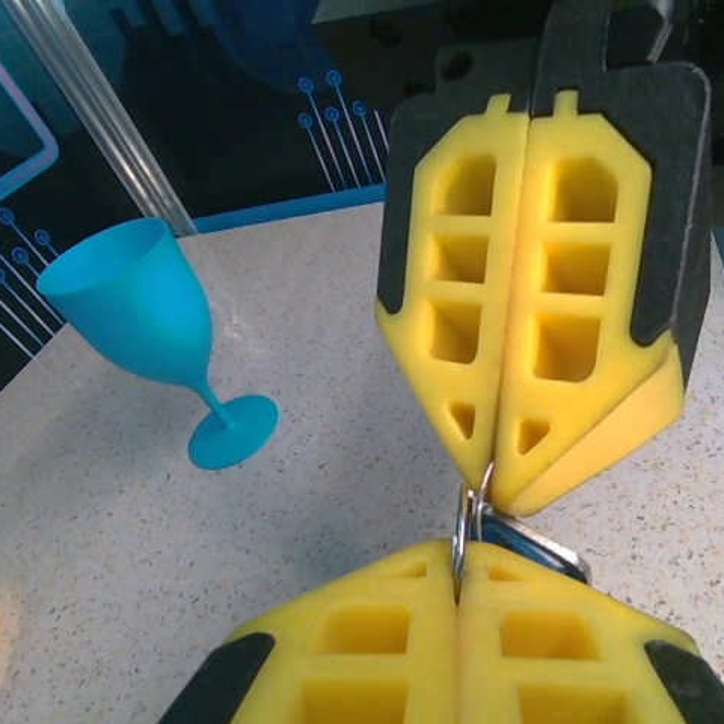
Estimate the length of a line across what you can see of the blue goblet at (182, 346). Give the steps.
True span ≈ 18.2 cm
Edge pixels: (86, 240), (266, 439)
Span in pixels = √((266 - 86)² + (439 - 240)²) = 268 px
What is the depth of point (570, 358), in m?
0.096
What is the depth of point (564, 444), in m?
0.088
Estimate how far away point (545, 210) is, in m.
0.090
